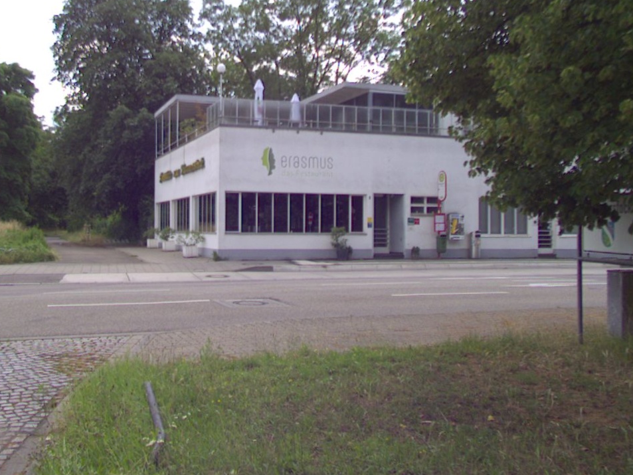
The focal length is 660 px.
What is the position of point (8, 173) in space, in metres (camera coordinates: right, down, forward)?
(-31.57, -6.37, 64.29)

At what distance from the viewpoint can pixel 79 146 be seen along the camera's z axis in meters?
39.8

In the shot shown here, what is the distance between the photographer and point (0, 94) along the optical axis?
66.1m

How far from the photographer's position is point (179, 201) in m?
30.4

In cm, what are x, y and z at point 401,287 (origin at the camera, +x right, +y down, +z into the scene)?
(231, 137, 1928)

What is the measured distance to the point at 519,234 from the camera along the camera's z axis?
3029 cm

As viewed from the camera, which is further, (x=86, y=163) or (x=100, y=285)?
(x=86, y=163)

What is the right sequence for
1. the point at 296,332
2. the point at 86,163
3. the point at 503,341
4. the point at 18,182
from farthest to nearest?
the point at 18,182, the point at 86,163, the point at 296,332, the point at 503,341

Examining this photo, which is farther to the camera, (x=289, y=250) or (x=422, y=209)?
(x=422, y=209)

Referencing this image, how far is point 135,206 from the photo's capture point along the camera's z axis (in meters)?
38.4

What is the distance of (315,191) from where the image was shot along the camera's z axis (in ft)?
85.4

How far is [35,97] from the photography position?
6912 centimetres

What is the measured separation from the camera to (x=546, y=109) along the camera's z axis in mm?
5729

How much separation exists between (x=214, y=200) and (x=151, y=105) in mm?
14585

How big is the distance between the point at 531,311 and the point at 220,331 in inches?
251

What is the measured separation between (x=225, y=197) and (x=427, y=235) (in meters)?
8.73

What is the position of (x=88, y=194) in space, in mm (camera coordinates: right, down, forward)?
(-13563, -2491, 37803)

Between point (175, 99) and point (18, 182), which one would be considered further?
point (18, 182)

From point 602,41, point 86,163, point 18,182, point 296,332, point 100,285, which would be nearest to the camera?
point 602,41

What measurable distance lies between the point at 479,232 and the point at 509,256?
5.78ft

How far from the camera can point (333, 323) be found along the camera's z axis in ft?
33.5

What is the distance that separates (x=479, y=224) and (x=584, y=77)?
24698 millimetres

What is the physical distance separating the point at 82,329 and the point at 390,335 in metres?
4.61
